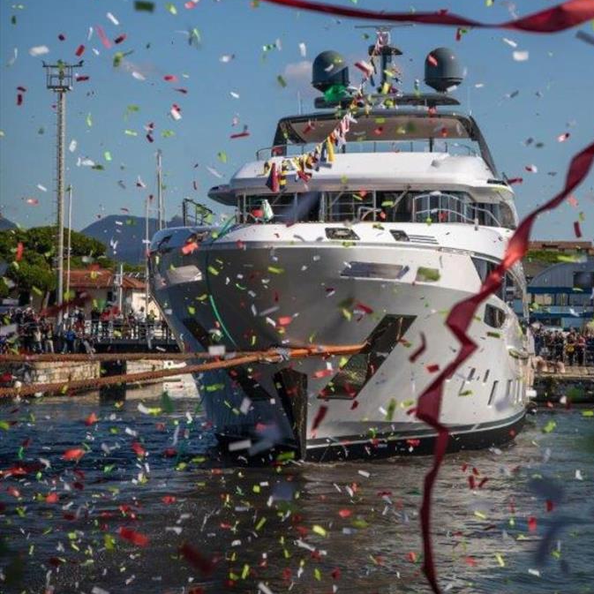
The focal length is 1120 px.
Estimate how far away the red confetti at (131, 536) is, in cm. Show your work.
Edge pixels: (118, 530), (148, 542)
Physical size ≈ 38.5 cm
Size in pixels = √((148 - 118)² + (542 - 530)²) = 32 px
Depth = focal length · physical size / size in pixels = 1120 · 38.5 / 32 = 1347.5 cm
